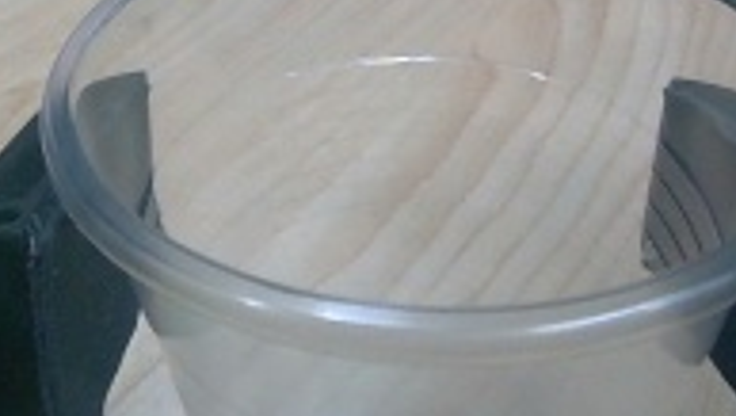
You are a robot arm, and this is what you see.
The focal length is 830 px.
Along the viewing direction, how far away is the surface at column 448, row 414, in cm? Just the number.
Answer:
6.3
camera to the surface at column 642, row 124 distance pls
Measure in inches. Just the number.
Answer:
3.4
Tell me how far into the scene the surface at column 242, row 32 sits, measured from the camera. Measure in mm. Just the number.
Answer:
96
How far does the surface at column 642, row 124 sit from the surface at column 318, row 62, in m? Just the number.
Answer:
0.040
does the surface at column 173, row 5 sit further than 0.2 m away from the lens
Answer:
No
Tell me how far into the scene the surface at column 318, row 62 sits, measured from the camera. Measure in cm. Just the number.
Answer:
10.4
